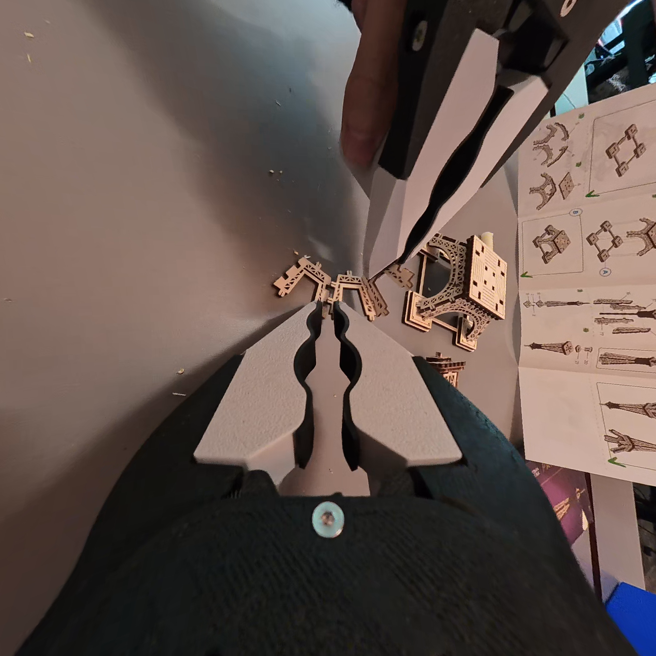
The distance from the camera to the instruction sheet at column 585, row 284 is 26.6 centimeters.
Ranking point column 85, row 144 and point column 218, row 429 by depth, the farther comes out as point column 85, row 144.
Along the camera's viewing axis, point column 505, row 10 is 7.5 centimeters out.
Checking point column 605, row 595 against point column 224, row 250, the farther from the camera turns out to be point column 605, row 595.
